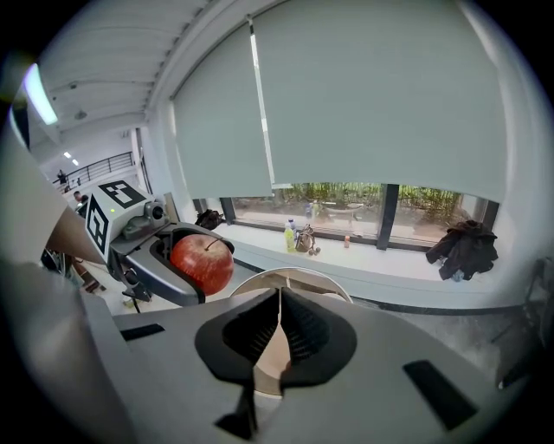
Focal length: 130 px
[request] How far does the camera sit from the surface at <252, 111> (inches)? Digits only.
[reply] 35.6
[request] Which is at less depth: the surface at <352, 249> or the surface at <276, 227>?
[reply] surface at <352, 249>
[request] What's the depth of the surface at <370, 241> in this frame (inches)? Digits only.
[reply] 37.6
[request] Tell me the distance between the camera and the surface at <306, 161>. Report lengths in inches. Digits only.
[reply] 35.1
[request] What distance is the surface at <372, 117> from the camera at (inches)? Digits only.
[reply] 22.1
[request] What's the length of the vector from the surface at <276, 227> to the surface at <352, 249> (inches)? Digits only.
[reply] 31.0
